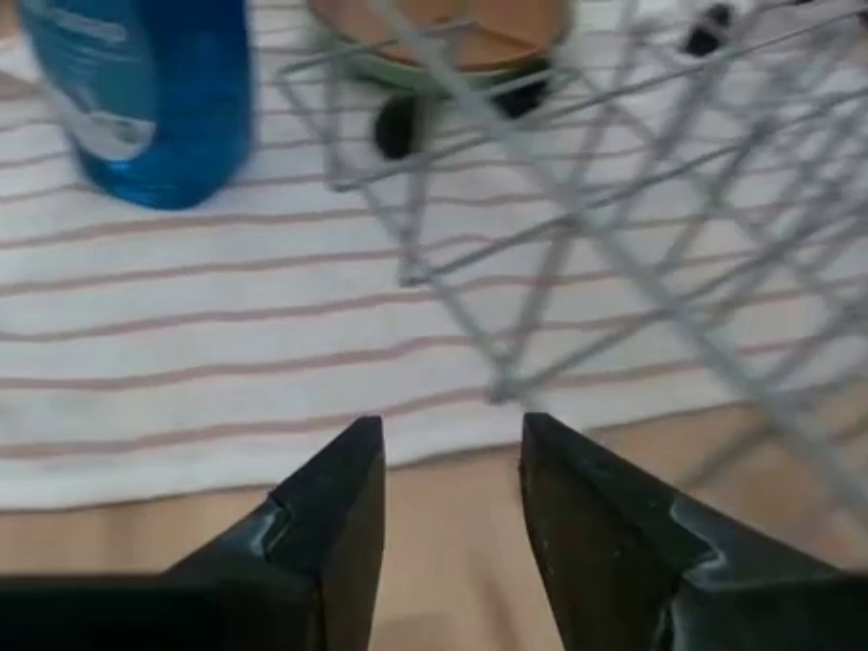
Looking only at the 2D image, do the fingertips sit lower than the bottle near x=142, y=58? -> Yes
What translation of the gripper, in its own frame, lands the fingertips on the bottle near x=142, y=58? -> 127 mm left, 77 mm up, 205 mm forward
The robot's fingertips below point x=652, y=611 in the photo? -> No
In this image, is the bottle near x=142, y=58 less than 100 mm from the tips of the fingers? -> No
